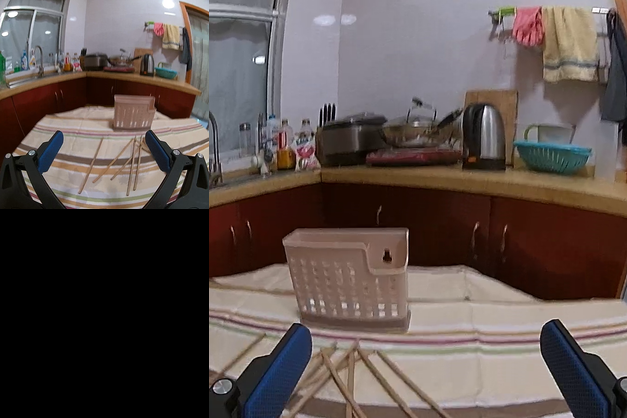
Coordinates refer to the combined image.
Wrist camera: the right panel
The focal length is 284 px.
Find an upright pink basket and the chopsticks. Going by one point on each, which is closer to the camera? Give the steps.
Upright pink basket: at (349, 280), depth ≈ 38.9 cm
Chopsticks: at (397, 397), depth ≈ 29.4 cm
Compare the depths: 29.4 < 38.9
Closer to the camera: chopsticks
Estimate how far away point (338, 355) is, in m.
0.365
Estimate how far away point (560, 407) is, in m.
0.264
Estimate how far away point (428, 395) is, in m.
0.299
